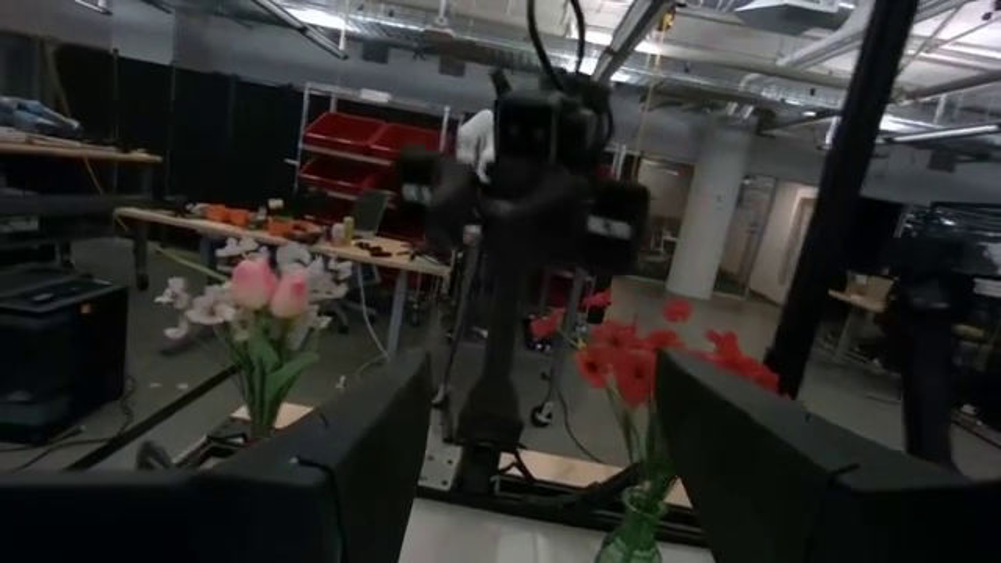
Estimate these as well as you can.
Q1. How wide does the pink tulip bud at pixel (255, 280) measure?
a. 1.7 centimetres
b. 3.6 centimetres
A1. b. 3.6 centimetres

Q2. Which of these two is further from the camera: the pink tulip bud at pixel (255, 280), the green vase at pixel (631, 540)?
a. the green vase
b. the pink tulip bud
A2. a. the green vase

